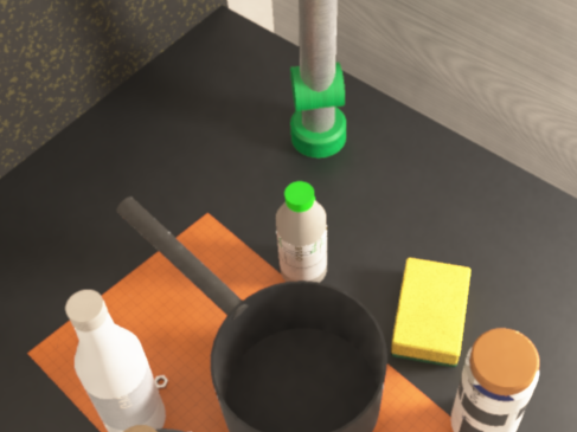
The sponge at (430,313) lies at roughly 36.7 inches from the camera.
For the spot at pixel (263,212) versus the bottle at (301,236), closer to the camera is the bottle at (301,236).
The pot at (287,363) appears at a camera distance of 36.8 inches.
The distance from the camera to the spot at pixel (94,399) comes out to 32.1 inches.
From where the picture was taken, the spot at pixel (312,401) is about 35.8 inches away.
